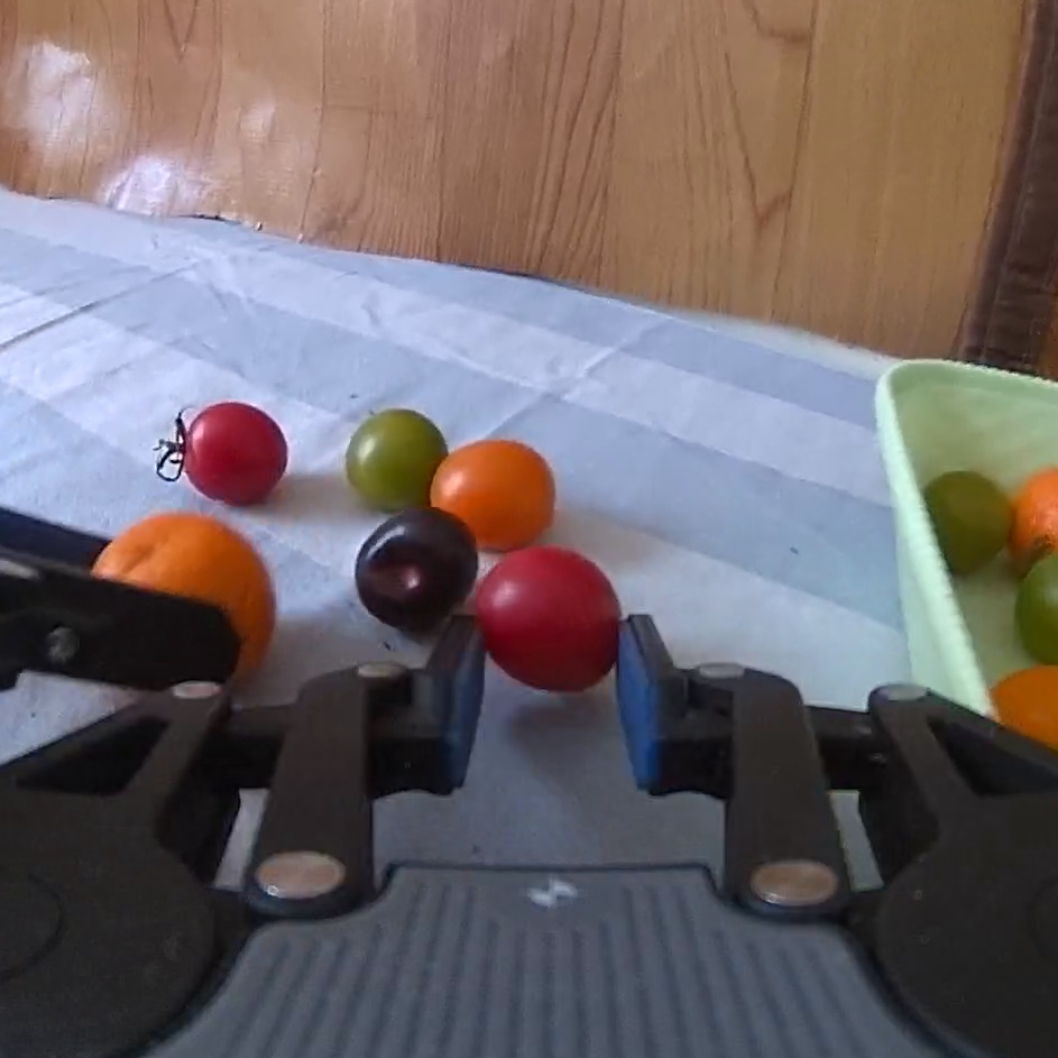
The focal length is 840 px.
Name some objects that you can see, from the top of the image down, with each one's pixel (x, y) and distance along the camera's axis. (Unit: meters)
- green fruit: [393, 458]; 0.222 m
- orange tomato: [503, 490]; 0.208 m
- green fruit: [971, 516]; 0.206 m
- dark purple tomato: [417, 568]; 0.177 m

